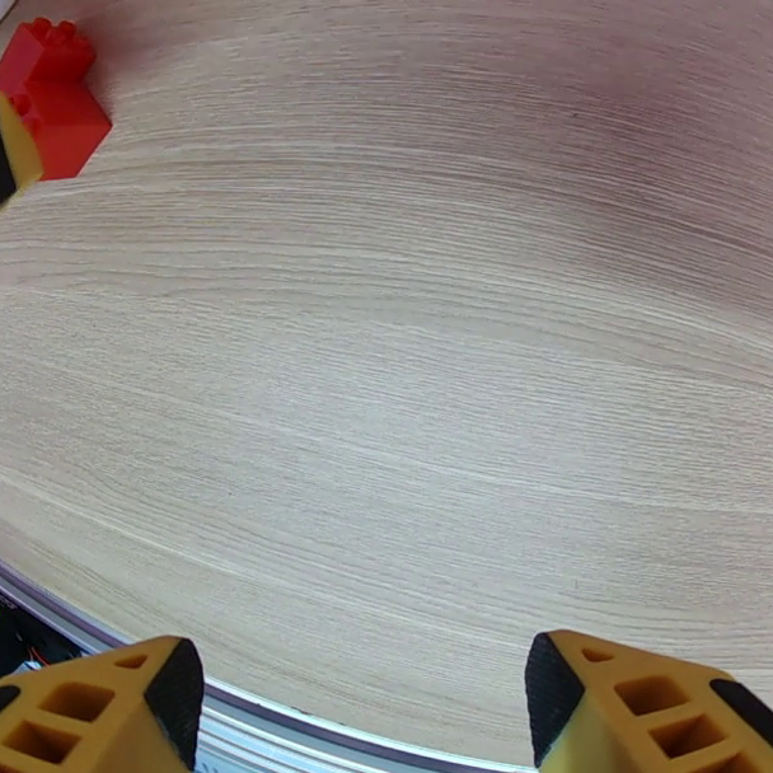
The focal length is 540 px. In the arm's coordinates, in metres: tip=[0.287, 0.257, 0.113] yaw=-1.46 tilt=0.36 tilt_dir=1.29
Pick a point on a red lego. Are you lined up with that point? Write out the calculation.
Red lego: pixel (41, 70)
Spot straight below the gripper: (462, 444)
Offset right in the image ≈ -0.162 m
Offset up in the image ≈ 0.152 m
Image right, in the arm's axes = (cos(yaw), sin(yaw)) = (cos(-1.46), sin(-1.46)) = (0.111, -0.994)
Image up, in the arm's axes = (-sin(yaw), cos(yaw)) = (0.994, 0.111)
Move = offset right × image right + offset up × image up = -0.162 × (0.111, -0.994) + 0.152 × (0.994, 0.111) = (0.133, 0.178) m
Target = tip + move = (0.287, 0.257) + (0.133, 0.178) = (0.420, 0.435) m
Distance to move = √(0.133² + 0.178²) = 0.222 m
Lined up (within 0.02 m)? 0.222 ≥ 0.02, so no
